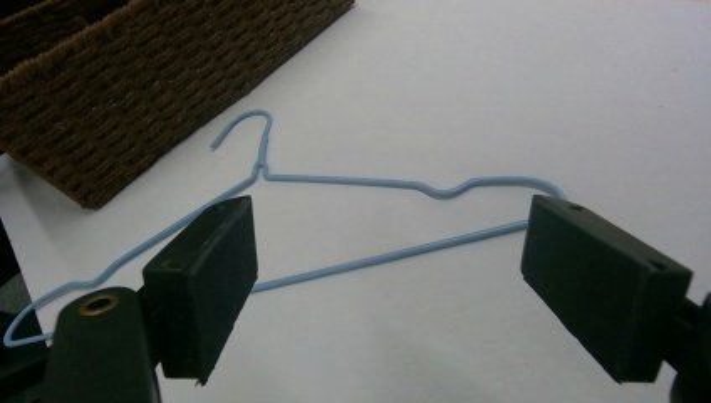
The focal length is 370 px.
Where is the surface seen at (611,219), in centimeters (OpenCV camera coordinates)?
(14.0, 1.0, 19.8)

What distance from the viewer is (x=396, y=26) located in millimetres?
390

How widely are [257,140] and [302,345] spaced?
0.20 meters

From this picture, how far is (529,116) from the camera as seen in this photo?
10.22 inches

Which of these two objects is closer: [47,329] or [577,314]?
[577,314]

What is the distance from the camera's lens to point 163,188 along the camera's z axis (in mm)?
331

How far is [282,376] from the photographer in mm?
197

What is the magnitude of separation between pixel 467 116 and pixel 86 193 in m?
0.34

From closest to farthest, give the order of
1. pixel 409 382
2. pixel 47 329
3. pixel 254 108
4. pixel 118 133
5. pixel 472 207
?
1. pixel 409 382
2. pixel 472 207
3. pixel 47 329
4. pixel 118 133
5. pixel 254 108

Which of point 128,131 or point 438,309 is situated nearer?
point 438,309

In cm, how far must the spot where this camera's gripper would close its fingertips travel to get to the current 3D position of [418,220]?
12.5

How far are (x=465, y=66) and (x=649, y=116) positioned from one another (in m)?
0.14

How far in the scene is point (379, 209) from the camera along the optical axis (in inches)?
9.74

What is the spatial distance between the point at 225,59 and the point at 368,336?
0.988 feet

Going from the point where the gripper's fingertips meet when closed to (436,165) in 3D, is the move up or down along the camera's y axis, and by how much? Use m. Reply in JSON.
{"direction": "up", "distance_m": 0.031}

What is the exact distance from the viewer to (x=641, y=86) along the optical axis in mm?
247

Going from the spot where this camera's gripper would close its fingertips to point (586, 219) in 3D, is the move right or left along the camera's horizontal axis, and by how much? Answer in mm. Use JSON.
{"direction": "right", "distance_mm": 44}

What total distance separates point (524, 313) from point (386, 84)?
0.23 m

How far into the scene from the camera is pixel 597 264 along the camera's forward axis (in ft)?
0.24

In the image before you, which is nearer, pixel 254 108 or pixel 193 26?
pixel 193 26

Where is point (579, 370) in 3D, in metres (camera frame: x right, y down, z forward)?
(0.100, 0.075, 0.161)

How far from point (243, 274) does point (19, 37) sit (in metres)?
0.57

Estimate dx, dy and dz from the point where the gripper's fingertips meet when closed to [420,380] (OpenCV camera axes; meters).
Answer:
(0.023, 0.081, 0.064)

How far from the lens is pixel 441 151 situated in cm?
26.3

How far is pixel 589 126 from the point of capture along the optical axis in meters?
0.24

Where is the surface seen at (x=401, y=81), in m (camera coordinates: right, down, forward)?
(0.042, -0.107, 0.327)

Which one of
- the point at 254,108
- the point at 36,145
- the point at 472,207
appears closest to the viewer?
the point at 472,207
